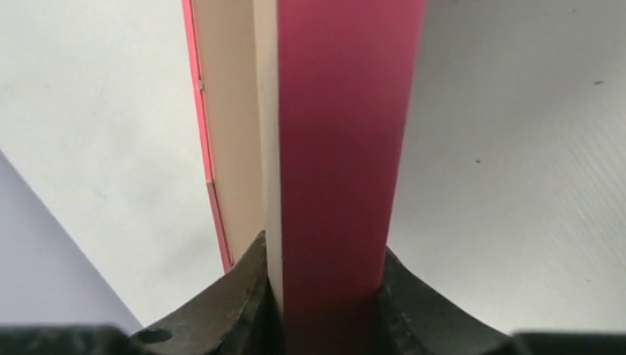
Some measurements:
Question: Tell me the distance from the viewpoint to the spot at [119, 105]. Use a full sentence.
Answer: In this image, the depth of the spot at [119, 105] is roughly 54.4 cm.

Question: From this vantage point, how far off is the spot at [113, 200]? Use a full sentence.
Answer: The distance between the lens and the spot at [113, 200] is 69.3 cm.

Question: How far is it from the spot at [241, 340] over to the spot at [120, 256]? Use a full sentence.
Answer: Measured in 3D, the distance from the spot at [241, 340] to the spot at [120, 256] is 78.5 cm.

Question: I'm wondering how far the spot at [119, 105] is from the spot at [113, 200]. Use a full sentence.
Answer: The vector from the spot at [113, 200] to the spot at [119, 105] has a length of 19.6 cm.

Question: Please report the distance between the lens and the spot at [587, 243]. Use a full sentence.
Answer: The distance between the lens and the spot at [587, 243] is 28.6 cm.

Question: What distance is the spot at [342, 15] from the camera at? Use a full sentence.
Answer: The spot at [342, 15] appears at a camera distance of 6.1 cm.

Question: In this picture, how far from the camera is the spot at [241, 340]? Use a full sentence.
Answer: The spot at [241, 340] sits 7.3 cm from the camera.

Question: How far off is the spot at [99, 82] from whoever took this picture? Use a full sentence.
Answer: The spot at [99, 82] lies at roughly 54.7 cm from the camera.

